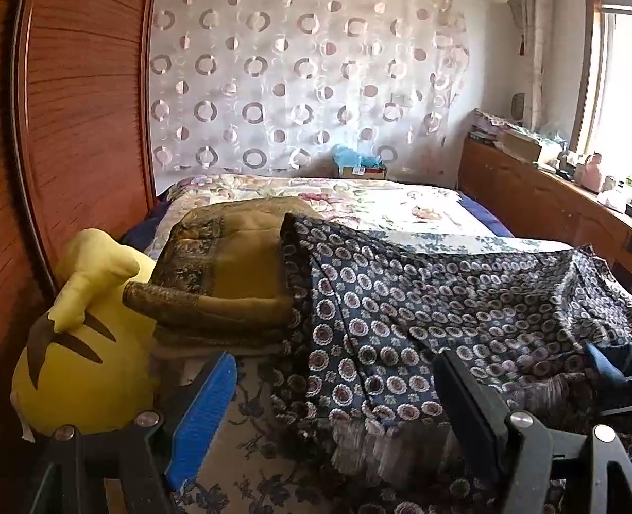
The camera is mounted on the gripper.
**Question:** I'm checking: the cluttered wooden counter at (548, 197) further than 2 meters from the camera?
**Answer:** no

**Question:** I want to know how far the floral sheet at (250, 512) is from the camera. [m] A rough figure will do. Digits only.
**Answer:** 0.14

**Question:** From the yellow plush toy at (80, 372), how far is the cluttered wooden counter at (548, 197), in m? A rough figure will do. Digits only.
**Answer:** 2.04

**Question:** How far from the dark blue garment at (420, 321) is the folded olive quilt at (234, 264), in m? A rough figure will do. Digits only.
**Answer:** 0.18

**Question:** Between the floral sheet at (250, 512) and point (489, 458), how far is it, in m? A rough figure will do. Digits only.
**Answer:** 0.15

